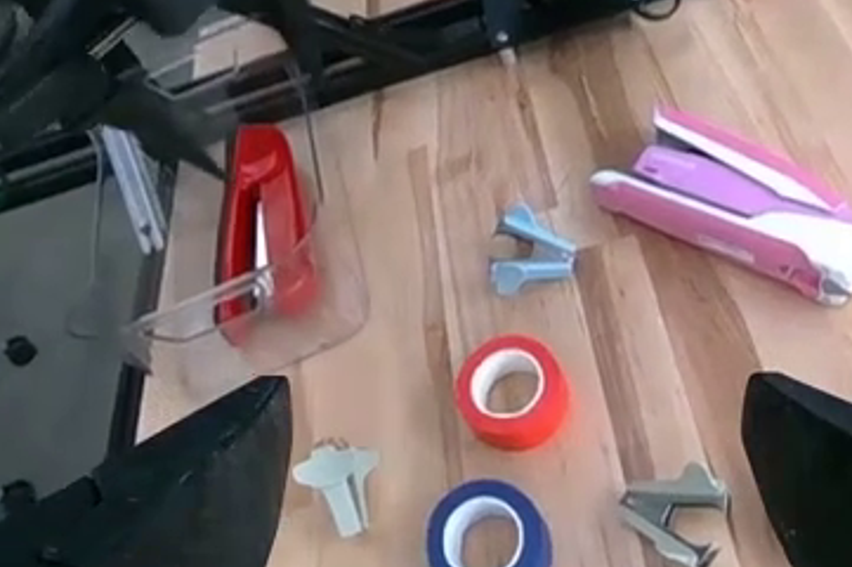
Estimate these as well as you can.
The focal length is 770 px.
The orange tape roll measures 6.6 cm across.
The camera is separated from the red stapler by 55.8 cm.
